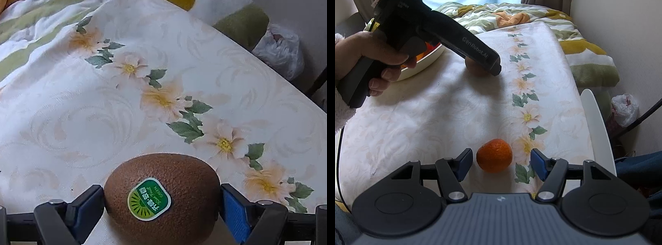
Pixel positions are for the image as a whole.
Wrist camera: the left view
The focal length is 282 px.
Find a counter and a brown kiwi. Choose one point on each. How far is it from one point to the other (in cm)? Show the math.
Counter: pixel (86, 109), depth ≈ 19.8 cm
Brown kiwi: pixel (161, 199), depth ≈ 12.4 cm
Gap across the image ≈ 7.1 cm
Depth gap = 19.8 - 12.4 = 7.4 cm
Straight-line distance = √(gap across the image² + depth gap²) = √(7.1² + 7.4²) = 10.3 cm
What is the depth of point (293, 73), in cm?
64.3
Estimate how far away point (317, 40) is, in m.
0.598
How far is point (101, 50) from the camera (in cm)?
23.5
